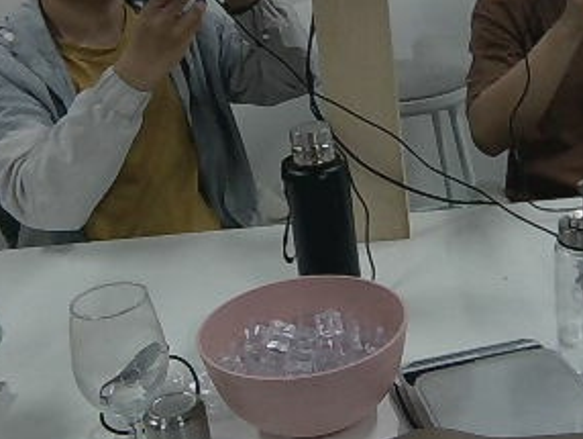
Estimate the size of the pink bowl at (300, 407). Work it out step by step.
Real size ≈ 18.6 cm
Edges: (200, 356), (400, 356)
Apparent size = 400 - 200 = 200 px
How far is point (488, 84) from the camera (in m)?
1.597
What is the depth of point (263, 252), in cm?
129.3
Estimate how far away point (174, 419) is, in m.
0.831
